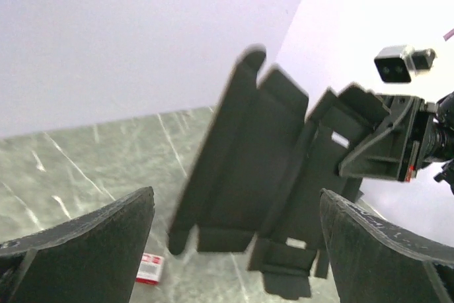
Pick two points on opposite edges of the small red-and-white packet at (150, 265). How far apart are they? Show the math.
Physical size ≈ 3.9 cm
Endpoints: (147, 283), (153, 255)
Size in the image = √((153 − 147)² + (283 − 255)²) = 29 px
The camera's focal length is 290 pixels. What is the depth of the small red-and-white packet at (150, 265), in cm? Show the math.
Depth = focal length × physical size / size in the image = 290 × 3.9 / 29 = 39.0 cm
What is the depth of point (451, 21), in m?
0.58
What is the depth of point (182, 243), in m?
0.20
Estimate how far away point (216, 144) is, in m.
0.20
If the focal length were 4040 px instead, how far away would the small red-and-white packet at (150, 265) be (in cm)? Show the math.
Depth = focal length × physical size / size in the image = 4040 × 3.9 / 29 = 543.3 cm
